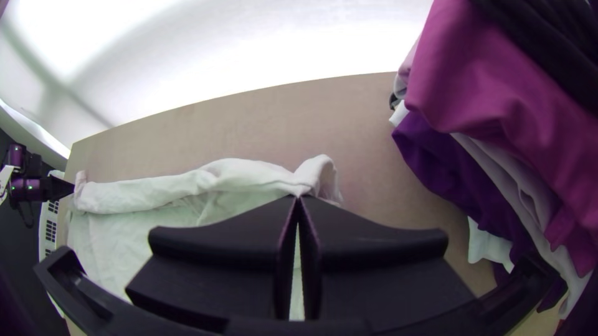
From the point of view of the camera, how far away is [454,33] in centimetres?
7.1

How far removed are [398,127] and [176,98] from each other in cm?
35.2

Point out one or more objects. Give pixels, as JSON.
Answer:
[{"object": "t-shirt", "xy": [243, 173]}]

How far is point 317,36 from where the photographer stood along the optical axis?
287mm

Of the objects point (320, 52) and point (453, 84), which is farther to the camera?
point (320, 52)

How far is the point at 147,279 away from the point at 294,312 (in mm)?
179

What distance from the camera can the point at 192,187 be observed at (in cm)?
19.3

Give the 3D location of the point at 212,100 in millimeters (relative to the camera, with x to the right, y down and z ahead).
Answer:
(-132, -64, 301)

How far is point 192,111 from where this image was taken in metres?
0.30

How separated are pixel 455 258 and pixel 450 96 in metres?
0.18

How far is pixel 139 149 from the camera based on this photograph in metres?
0.29

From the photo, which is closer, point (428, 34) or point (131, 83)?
point (428, 34)

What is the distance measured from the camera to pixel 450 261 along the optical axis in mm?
149

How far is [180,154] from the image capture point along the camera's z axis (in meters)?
0.27

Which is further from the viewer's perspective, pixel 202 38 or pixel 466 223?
pixel 202 38

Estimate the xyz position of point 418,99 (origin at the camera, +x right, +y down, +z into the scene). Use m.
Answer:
(0.053, -0.019, 0.083)

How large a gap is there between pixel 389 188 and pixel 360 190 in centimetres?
2.9

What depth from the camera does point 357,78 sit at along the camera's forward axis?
26.7 cm
